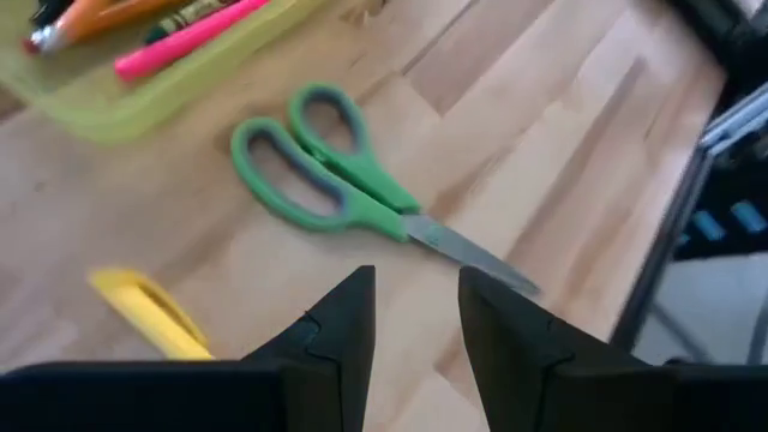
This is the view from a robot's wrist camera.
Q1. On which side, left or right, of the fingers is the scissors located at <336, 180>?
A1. left

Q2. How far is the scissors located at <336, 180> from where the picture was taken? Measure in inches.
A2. 8.1 in

